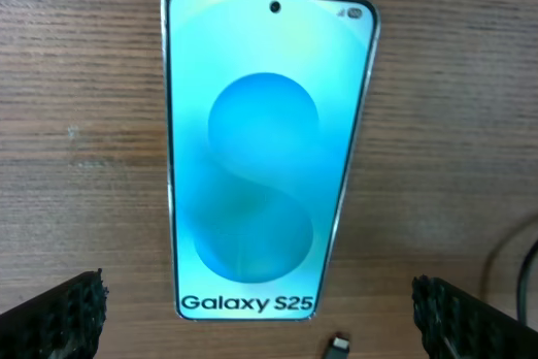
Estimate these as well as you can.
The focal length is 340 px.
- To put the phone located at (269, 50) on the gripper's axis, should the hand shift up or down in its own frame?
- Up
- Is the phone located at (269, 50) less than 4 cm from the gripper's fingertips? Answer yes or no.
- No
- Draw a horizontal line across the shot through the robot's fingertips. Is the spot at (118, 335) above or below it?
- Below
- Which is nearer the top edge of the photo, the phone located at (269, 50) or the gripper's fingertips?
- The phone located at (269, 50)
